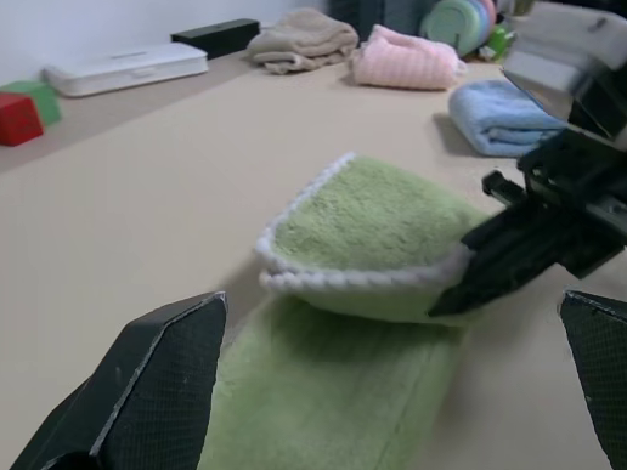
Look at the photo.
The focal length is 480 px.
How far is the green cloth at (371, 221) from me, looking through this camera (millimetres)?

253 mm.

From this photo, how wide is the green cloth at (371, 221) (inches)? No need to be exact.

4 in.

